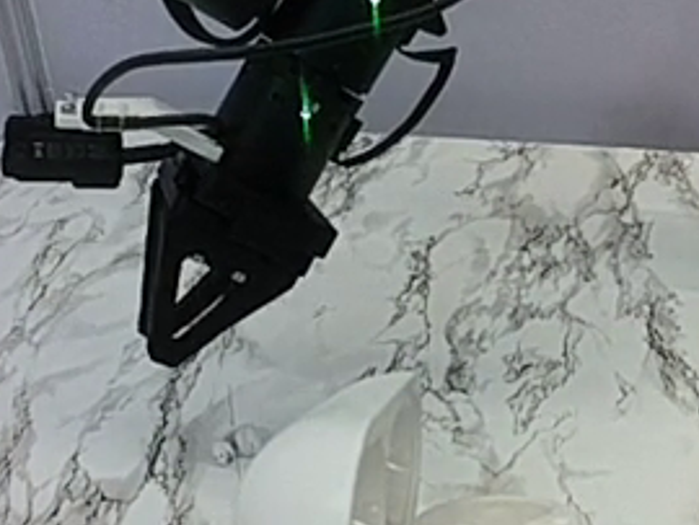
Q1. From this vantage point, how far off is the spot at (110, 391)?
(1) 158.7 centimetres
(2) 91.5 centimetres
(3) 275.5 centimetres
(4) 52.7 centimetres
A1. 4

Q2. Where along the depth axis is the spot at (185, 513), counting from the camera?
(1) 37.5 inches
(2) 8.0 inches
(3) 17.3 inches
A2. 3

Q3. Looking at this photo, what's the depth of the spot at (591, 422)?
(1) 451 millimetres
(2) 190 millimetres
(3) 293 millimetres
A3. 1

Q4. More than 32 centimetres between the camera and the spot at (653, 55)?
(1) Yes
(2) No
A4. 1

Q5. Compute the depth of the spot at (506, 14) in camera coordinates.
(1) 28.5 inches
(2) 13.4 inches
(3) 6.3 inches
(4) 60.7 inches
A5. 1

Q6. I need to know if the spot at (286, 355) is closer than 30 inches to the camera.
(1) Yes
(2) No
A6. 1

